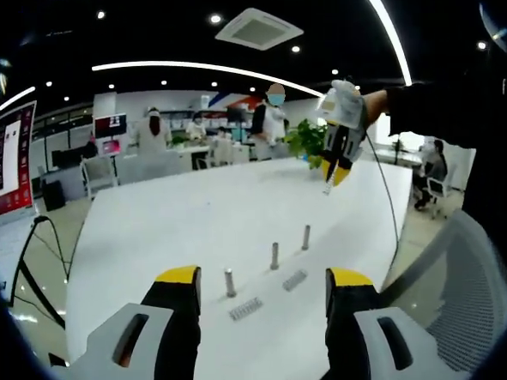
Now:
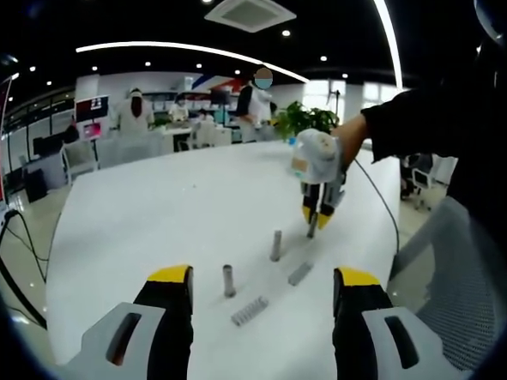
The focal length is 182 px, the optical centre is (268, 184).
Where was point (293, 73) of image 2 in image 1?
[307, 88]
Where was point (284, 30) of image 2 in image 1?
[293, 46]
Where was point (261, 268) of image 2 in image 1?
[260, 274]
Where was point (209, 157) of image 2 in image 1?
[224, 175]
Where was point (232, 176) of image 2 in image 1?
[244, 193]
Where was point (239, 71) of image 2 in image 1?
[254, 88]
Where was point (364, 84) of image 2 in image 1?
hidden
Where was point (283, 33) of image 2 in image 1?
[293, 49]
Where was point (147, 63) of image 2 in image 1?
[164, 82]
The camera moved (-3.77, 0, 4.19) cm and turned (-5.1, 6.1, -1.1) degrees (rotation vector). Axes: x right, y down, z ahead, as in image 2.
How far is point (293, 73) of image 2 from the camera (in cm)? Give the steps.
Match in image 1: (307, 88)
Lens distortion: too large to triangulate
Depth: about 467.1 cm
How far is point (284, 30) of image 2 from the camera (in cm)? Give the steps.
Match in image 1: (293, 46)
Lens distortion: too large to triangulate
Depth: about 263.6 cm
